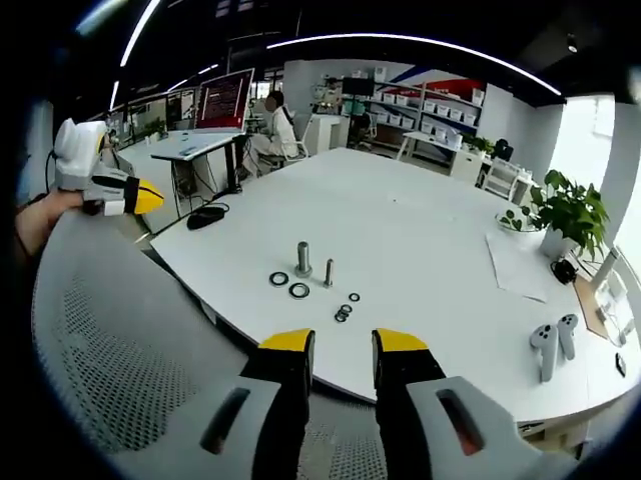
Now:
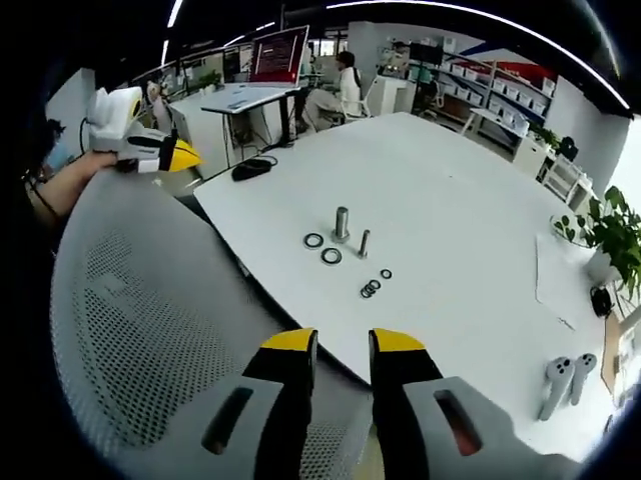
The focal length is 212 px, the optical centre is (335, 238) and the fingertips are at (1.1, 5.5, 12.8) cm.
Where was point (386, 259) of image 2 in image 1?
[351, 284]
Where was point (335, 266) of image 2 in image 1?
[304, 299]
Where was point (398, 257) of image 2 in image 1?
[361, 280]
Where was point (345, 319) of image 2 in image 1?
[324, 344]
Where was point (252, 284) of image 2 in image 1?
[222, 330]
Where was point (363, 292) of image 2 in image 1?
[337, 317]
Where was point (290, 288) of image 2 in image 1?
[266, 326]
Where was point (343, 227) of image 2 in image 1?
[305, 261]
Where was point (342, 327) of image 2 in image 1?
[324, 351]
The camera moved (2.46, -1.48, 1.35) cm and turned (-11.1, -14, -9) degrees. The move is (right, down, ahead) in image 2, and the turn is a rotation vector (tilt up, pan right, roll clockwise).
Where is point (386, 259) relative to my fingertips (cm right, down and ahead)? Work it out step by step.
Match in image 1: (351, 284)
Lens distortion: too large to triangulate
Depth: about 35.6 cm
Right of the camera: about 8.7 cm
Down from the camera: about 3.7 cm
From the fingertips = (right, down, depth) - fingertips = (8.7, 3.7, 35.6) - (1.1, 5.5, 12.8) = (7.6, -1.8, 22.8) cm
Between the fingers? no
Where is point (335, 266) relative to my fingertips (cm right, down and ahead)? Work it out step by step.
Match in image 1: (304, 299)
Lens distortion: too large to triangulate
Depth: about 34.5 cm
Right of the camera: about -0.1 cm
Down from the camera: about 4.7 cm
From the fingertips = (right, down, depth) - fingertips = (-0.1, 4.7, 34.5) - (1.1, 5.5, 12.8) = (-1.2, -0.8, 21.7) cm
Between the fingers? no
